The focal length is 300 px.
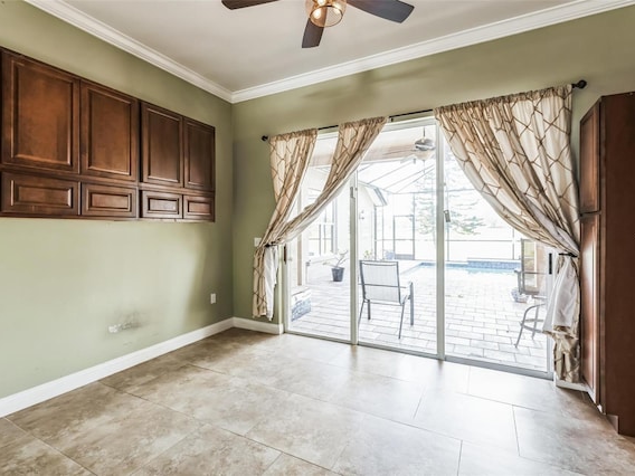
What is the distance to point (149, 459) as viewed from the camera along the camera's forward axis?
1719mm

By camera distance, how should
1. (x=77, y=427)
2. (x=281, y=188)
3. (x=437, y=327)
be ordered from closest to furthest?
1. (x=77, y=427)
2. (x=437, y=327)
3. (x=281, y=188)

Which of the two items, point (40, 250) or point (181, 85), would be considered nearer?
point (40, 250)

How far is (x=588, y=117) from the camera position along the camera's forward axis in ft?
7.12

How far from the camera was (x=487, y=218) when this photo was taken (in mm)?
2876

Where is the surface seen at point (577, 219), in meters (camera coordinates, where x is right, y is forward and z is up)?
(2.04, 2.36, 0.14)

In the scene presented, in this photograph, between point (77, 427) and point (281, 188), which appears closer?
point (77, 427)

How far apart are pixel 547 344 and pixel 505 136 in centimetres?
184

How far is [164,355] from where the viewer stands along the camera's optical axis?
317 centimetres

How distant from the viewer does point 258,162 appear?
3904mm

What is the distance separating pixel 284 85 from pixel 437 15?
1809mm

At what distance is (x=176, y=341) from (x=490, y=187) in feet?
11.6

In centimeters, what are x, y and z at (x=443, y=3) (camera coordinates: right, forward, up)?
(100, 240, 186)

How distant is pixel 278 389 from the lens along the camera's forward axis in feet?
8.13

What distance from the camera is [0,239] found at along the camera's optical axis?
2.13 m

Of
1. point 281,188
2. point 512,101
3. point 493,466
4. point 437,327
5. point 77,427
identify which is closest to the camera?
point 493,466

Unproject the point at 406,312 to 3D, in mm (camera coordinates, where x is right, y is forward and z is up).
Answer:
(1000, 3395, -835)

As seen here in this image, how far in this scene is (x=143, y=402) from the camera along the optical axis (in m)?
2.30

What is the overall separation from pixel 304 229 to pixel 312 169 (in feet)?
2.52

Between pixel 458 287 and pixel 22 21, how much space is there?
422 centimetres

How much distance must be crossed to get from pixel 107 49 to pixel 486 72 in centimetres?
342

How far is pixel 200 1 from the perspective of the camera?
238 centimetres

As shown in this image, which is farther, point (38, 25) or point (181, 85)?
point (181, 85)
